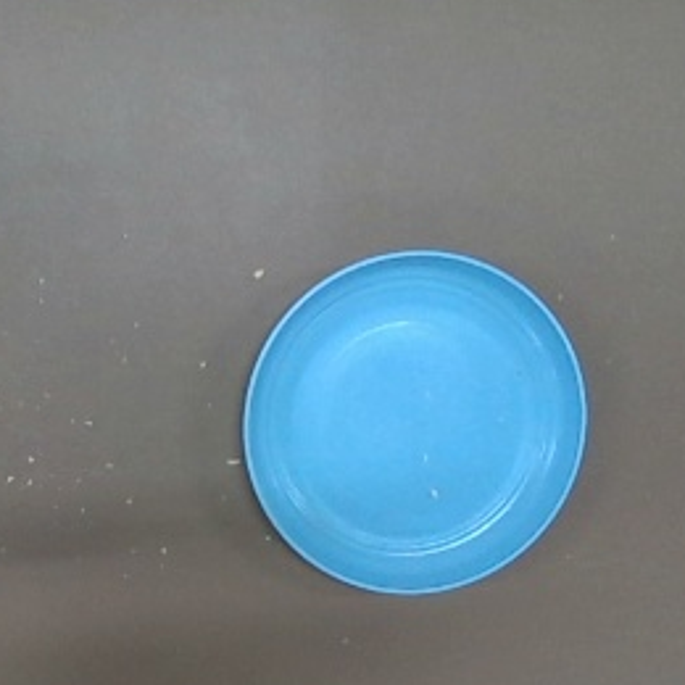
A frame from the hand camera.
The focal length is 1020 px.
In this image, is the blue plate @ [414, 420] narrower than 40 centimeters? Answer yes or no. yes
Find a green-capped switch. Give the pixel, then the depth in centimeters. There isn't a green-capped switch in this view.
